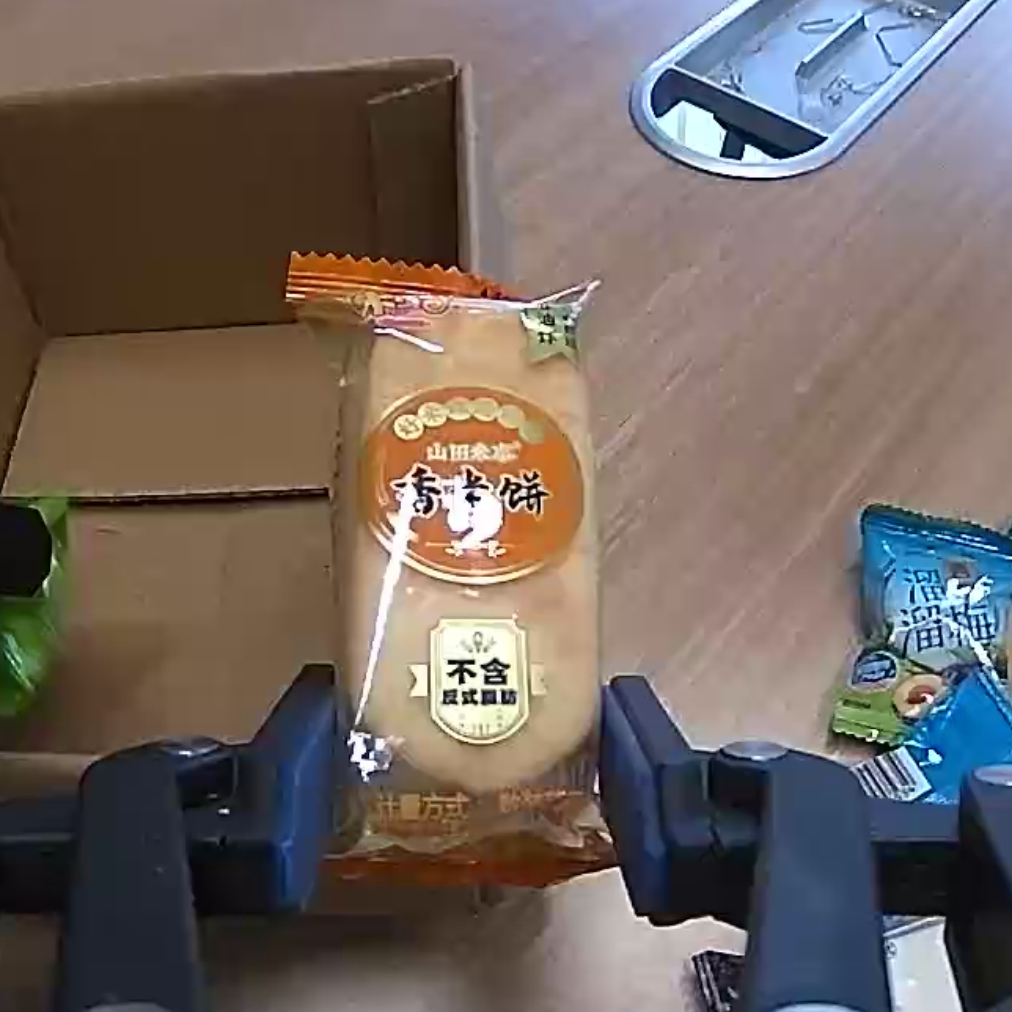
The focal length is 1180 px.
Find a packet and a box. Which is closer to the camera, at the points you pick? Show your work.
Packet: at (464, 538), depth ≈ 14.3 cm
Box: at (71, 310), depth ≈ 36.9 cm
Comparison: 14.3 < 36.9
Closer: packet
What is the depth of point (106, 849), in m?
0.08
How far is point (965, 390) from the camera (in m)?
0.35
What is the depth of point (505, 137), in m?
0.44
